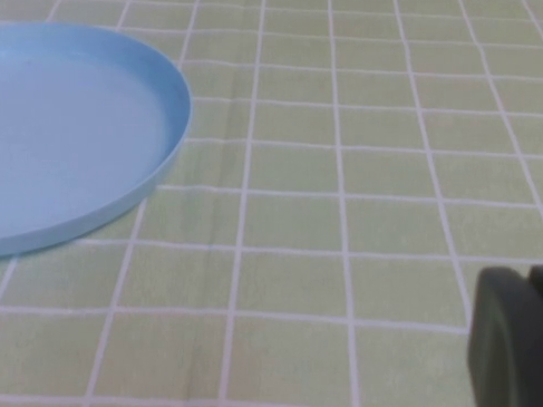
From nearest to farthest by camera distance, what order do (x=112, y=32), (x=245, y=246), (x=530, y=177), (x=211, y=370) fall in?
(x=211, y=370), (x=245, y=246), (x=530, y=177), (x=112, y=32)

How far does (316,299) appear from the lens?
0.298 metres

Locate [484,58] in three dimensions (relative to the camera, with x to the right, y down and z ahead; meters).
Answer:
(0.144, -0.098, 0.457)

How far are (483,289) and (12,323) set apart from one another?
0.727ft

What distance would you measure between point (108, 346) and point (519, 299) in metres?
0.207

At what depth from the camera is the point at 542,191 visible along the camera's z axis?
35.9 cm

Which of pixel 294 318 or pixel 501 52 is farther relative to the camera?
pixel 501 52

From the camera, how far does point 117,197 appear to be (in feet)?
1.038

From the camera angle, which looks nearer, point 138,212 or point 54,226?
point 54,226

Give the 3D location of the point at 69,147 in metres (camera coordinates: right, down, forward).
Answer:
(-0.108, -0.030, 0.364)

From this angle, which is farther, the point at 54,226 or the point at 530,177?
the point at 530,177

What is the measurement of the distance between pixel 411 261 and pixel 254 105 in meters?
0.146

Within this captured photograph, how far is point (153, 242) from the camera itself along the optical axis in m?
0.319

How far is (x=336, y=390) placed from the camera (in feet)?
0.869

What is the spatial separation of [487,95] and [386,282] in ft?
0.581

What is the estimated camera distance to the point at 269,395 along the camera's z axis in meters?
0.262

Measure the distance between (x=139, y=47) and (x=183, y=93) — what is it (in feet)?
0.183

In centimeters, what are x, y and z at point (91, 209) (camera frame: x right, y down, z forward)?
(-8.7, 0.3, 33.0)

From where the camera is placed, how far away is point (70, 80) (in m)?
0.411

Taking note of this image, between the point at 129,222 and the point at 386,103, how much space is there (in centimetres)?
17.8

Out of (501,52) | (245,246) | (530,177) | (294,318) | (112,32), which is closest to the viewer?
(294,318)

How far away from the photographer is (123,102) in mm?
396

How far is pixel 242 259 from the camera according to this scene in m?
0.314
